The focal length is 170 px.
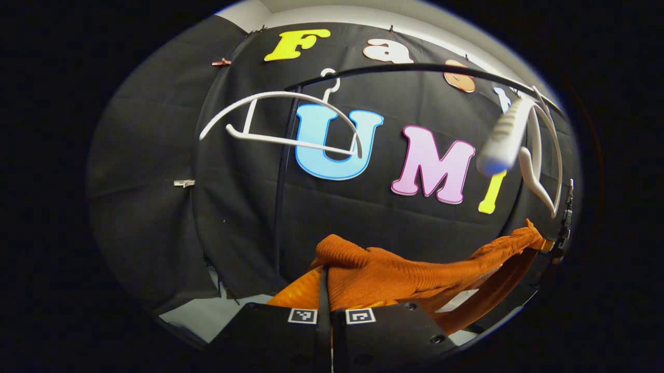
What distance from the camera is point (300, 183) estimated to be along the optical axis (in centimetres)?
63.2

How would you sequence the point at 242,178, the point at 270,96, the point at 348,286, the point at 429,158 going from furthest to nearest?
the point at 242,178 → the point at 429,158 → the point at 270,96 → the point at 348,286

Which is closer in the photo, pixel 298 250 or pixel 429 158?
pixel 429 158

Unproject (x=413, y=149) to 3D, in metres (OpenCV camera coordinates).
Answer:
(0.309, -0.170, 0.555)

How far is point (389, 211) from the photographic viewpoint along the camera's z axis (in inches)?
24.07

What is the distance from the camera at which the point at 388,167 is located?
23.05 inches

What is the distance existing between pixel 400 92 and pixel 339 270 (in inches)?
29.38

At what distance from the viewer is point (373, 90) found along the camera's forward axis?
0.560 metres

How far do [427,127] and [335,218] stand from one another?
0.562 meters

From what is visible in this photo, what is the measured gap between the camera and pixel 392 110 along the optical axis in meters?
0.564

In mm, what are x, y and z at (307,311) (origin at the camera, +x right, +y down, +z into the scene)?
(-12, 71, 62)

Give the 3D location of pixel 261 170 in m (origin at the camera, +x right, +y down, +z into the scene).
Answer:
(-0.294, -0.090, 0.649)

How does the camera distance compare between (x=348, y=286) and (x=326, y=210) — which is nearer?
(x=348, y=286)

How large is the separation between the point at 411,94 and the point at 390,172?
1.370ft

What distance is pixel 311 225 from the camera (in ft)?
2.173

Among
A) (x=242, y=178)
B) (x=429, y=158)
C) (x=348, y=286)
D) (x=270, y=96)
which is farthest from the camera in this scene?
(x=242, y=178)

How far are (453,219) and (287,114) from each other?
873mm

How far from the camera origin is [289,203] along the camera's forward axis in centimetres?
65.4

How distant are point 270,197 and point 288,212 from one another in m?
0.108

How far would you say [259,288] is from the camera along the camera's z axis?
0.871m

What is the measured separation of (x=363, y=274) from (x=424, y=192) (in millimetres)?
582

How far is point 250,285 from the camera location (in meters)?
0.841

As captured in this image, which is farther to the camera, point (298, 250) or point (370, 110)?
point (298, 250)
